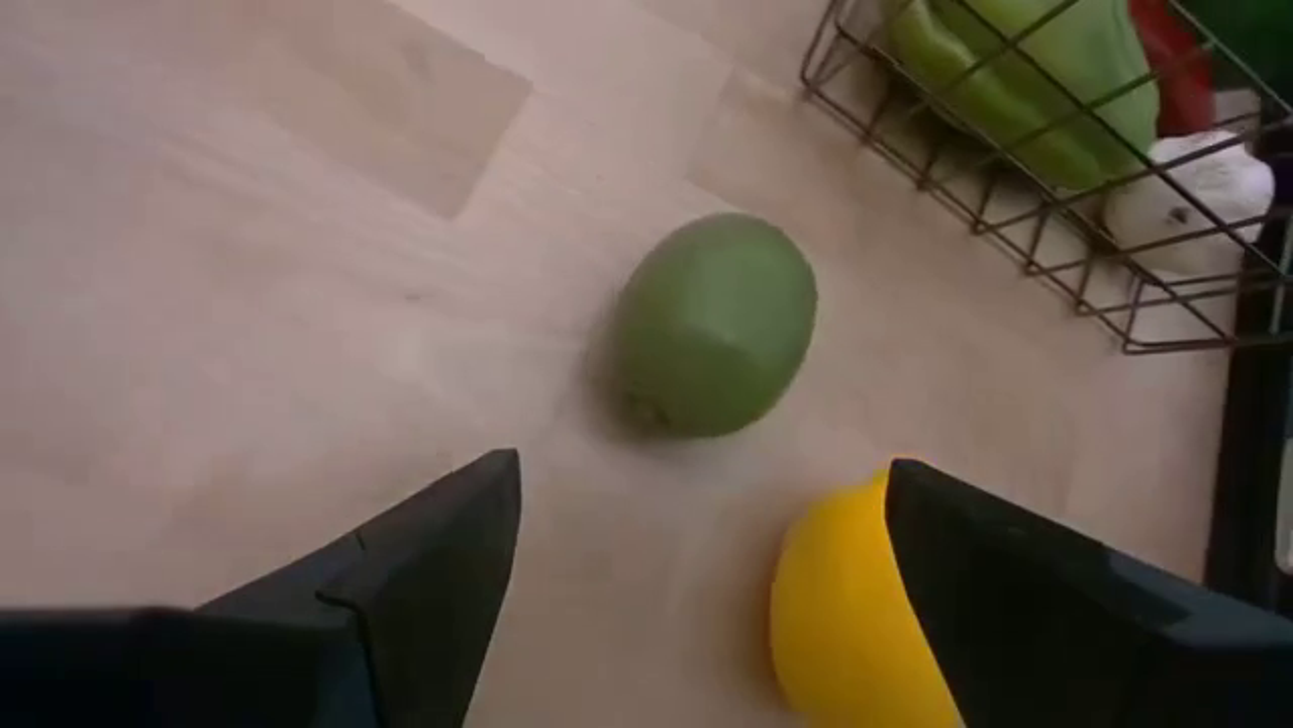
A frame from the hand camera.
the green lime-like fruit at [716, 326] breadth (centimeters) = 5
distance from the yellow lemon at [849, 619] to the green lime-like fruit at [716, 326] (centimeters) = 8
